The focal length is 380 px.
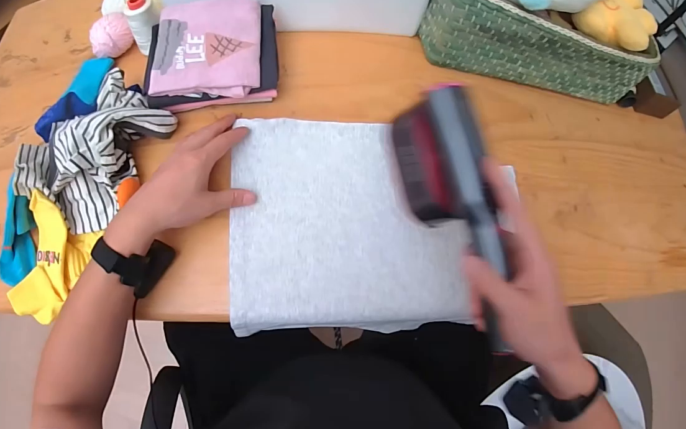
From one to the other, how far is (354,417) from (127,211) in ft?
1.07

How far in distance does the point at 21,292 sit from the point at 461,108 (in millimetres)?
555

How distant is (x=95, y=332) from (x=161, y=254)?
124 mm

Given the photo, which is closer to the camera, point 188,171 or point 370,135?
point 188,171

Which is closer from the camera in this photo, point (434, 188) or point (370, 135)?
point (434, 188)

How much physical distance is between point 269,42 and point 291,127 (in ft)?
0.39

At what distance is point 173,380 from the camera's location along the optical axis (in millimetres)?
499

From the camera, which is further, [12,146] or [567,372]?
[12,146]

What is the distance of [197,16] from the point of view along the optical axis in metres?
0.43

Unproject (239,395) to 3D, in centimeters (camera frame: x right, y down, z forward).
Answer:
(-13.8, 24.4, 46.4)

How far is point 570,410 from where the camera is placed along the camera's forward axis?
28.5cm

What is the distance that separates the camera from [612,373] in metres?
0.82

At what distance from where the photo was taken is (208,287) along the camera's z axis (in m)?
0.43

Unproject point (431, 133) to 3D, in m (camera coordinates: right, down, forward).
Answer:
(0.079, -0.072, 0.330)

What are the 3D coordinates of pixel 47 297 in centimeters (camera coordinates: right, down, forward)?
(-37.8, 9.6, 37.5)

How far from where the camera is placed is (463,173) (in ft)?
1.03

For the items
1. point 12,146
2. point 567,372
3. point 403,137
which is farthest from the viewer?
point 12,146

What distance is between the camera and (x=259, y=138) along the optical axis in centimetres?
48.3

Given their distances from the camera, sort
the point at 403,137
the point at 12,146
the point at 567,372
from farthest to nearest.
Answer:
the point at 12,146, the point at 403,137, the point at 567,372

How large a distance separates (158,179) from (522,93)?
1.790 ft

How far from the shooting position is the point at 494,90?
547mm

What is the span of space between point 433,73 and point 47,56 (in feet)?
2.17

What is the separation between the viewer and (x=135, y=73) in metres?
0.48
